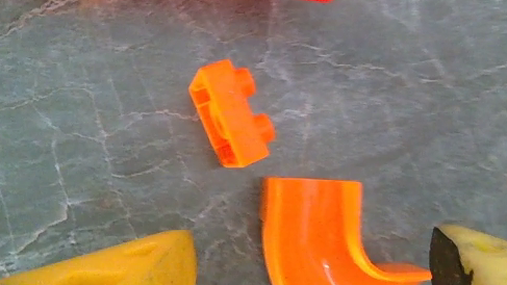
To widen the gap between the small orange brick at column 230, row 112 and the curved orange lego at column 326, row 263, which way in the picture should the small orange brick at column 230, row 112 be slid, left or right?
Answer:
left
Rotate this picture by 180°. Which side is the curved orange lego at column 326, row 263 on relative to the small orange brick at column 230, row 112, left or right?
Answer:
left
